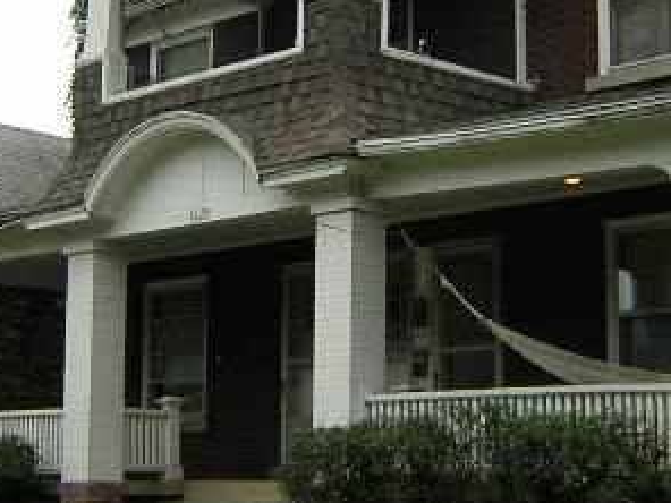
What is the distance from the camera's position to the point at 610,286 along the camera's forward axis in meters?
14.9

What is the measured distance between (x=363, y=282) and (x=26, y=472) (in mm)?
4772

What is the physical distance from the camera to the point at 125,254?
1720 cm

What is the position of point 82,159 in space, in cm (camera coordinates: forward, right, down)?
(1717, -262, -95)

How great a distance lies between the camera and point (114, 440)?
16898 mm

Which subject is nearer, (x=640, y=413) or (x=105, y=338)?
(x=640, y=413)

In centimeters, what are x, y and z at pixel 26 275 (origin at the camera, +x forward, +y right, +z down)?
(2106, -392, 30)

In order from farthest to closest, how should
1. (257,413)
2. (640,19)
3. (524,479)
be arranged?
(257,413), (640,19), (524,479)

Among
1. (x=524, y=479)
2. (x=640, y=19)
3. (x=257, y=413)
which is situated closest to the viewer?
(x=524, y=479)

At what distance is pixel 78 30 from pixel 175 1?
33.9 feet

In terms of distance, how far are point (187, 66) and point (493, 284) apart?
6047 millimetres

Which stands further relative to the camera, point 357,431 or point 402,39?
point 402,39

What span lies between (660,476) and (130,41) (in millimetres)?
11765

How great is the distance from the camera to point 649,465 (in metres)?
11.4

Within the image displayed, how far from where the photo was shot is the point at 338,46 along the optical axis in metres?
14.5

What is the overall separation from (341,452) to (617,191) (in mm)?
3857

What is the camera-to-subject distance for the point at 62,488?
16.9m

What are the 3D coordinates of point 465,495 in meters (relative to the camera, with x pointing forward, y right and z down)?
(12.23, 0.96, 1.79)

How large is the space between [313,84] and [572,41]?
2719 millimetres

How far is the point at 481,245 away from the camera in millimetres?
16184

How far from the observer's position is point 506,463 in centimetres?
1188

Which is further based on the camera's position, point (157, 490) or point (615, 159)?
point (157, 490)

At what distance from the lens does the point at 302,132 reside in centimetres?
1461
